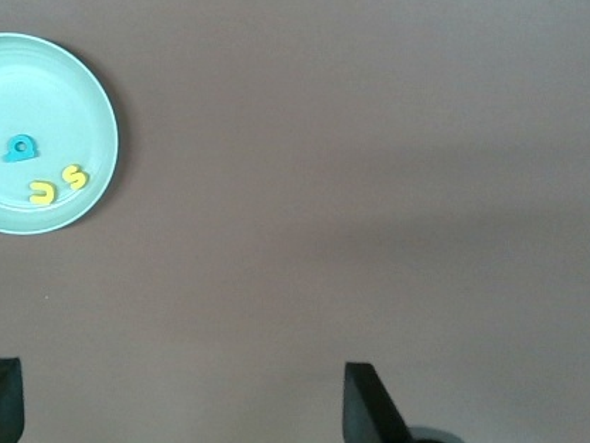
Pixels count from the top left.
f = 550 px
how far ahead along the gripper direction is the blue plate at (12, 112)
Approximately 15.5 inches.
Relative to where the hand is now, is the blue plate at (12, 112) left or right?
Left.
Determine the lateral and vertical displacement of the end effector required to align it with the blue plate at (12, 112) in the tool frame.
Left: 7.8 inches, up: 3.0 inches.
